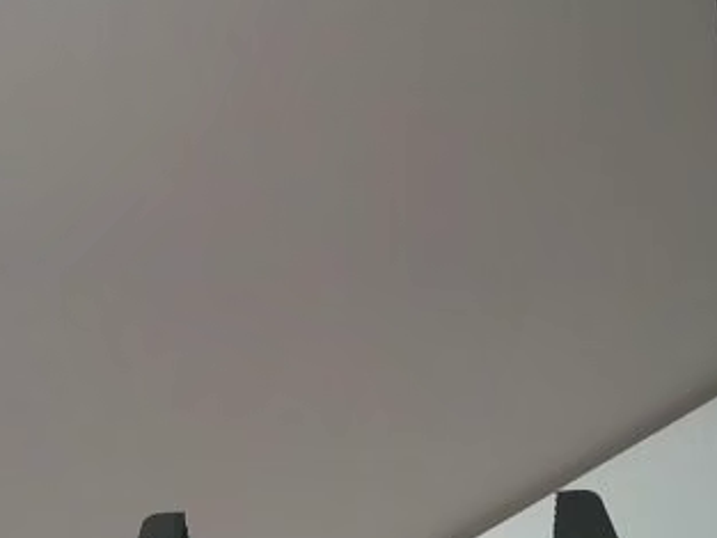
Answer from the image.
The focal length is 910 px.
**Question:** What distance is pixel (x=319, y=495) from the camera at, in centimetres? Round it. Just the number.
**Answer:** 45

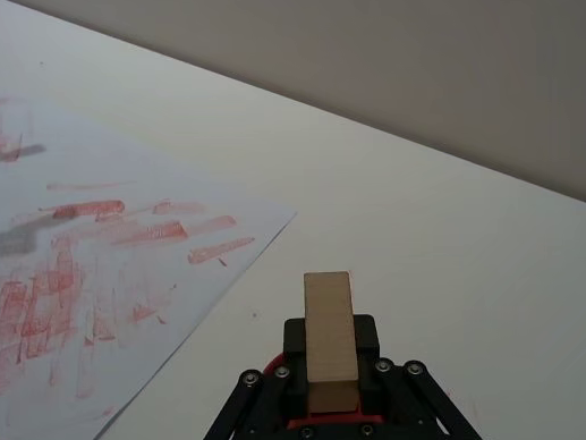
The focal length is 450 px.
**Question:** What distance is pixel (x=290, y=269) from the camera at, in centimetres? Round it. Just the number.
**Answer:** 27

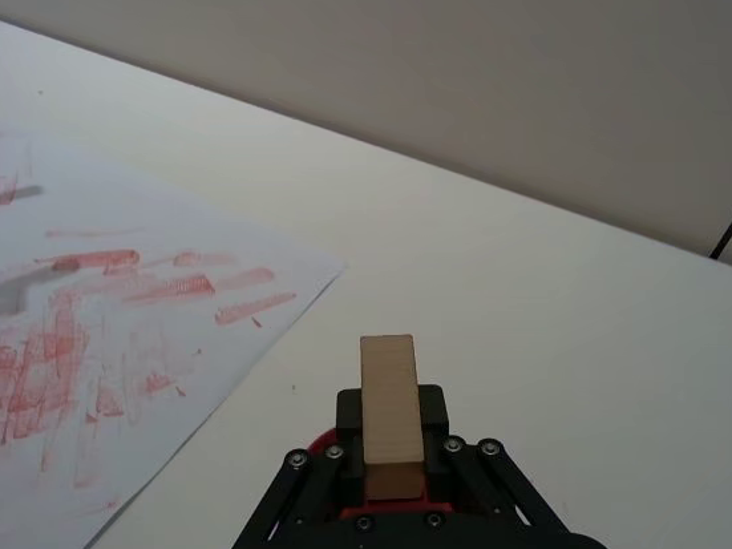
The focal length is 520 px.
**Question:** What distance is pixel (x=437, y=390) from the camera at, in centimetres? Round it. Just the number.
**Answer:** 16

